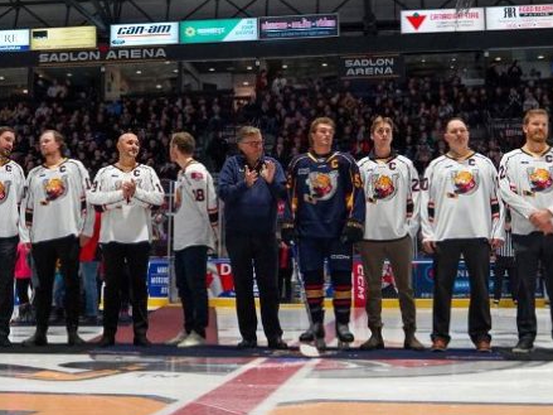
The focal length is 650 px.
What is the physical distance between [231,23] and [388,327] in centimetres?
1669

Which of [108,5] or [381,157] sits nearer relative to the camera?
[381,157]

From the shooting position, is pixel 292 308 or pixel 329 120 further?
pixel 292 308

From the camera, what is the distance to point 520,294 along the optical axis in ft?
15.4

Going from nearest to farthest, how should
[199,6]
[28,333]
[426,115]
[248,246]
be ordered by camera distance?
[248,246]
[28,333]
[426,115]
[199,6]

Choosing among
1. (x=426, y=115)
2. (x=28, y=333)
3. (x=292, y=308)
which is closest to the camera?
(x=28, y=333)

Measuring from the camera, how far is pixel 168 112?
2202 centimetres

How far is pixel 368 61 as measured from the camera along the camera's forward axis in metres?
22.1

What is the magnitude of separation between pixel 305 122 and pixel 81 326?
46.6 ft

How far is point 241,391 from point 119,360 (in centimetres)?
140

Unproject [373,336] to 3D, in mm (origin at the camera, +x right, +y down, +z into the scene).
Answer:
(701, 933, 4726)

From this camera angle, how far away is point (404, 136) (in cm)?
1896

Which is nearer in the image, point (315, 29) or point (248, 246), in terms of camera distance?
point (248, 246)

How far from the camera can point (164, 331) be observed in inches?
240

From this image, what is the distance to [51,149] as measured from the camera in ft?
16.9

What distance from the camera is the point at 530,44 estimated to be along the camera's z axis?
21711 mm

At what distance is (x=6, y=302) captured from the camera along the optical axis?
5017 millimetres

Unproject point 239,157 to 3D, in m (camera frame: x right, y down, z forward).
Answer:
(-0.28, -0.38, 4.97)

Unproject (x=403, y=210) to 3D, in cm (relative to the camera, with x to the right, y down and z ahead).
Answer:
(95, 2, 489)

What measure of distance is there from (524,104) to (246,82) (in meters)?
10.6

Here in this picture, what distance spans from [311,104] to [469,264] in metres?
17.3

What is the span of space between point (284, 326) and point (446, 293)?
9.54 feet

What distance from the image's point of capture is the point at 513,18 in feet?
69.2
